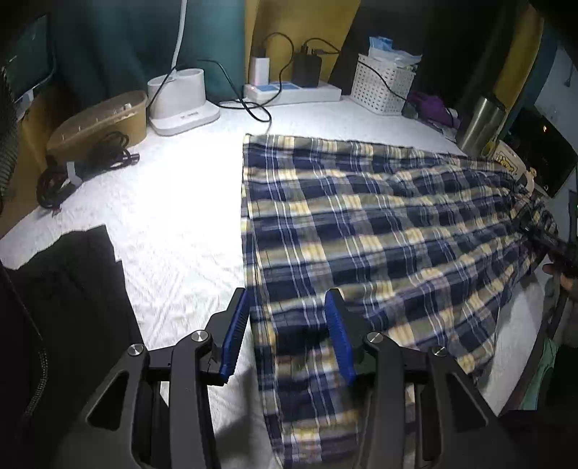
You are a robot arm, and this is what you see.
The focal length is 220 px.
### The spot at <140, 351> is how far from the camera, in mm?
That's 63 millimetres.

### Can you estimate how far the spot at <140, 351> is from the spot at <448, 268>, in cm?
Somewhere around 22.4 centimetres.

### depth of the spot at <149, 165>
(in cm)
Estimated at 21.2 centimetres.

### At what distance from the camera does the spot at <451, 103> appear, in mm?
Its depth is about 448 millimetres.

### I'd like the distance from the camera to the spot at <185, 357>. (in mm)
Depth: 64 millimetres.

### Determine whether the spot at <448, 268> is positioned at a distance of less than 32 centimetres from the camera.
Yes.

